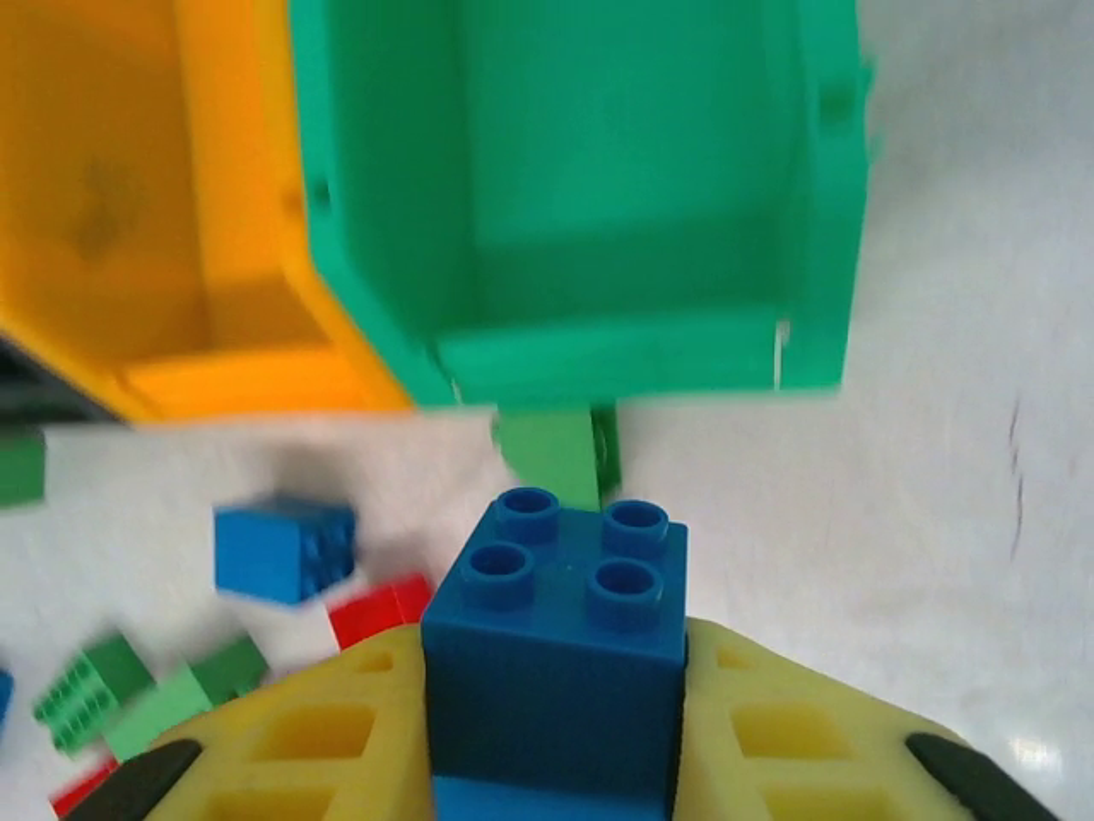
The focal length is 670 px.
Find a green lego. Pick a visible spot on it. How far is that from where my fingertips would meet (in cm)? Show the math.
Where the fingertips would meet: at (549, 666), depth ~ 9.3 cm
Green lego: at (105, 676), depth ~ 29.4 cm
Ahead = object depth - fingertip depth = 29.4 - 9.3 = 20.1 cm
Right of the fingertips ~ -19.4 cm
Down from the fingertips ~ 8.2 cm
Straight-line distance = sqrt(ahead**2 + right**2 + down**2) = sqrt(20.1**2 + (-19.4)**2 + 8.2**2) = 29.1 cm
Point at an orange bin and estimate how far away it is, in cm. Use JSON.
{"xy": [161, 283], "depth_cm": 24.9}
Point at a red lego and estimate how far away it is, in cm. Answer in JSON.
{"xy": [394, 606], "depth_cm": 23.2}
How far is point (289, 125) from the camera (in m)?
0.160
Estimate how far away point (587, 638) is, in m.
0.080
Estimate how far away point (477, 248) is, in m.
0.226
